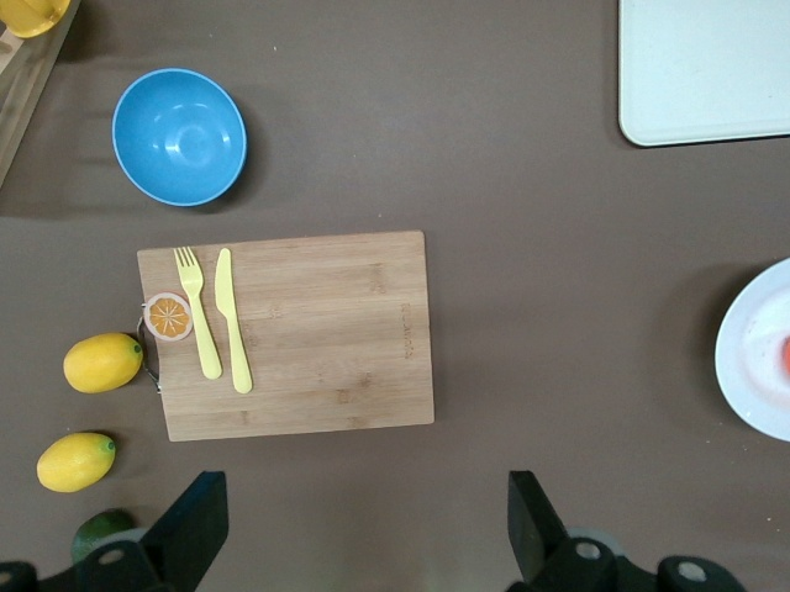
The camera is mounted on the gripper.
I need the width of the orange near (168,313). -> 5.5 cm.
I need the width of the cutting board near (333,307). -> 32.3 cm.
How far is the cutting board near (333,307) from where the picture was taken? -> 56.1 cm.
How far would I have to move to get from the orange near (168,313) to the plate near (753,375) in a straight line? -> 71.9 cm.
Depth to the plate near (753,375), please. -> 59.5 cm.
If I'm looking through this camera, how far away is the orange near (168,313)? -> 55.4 cm.
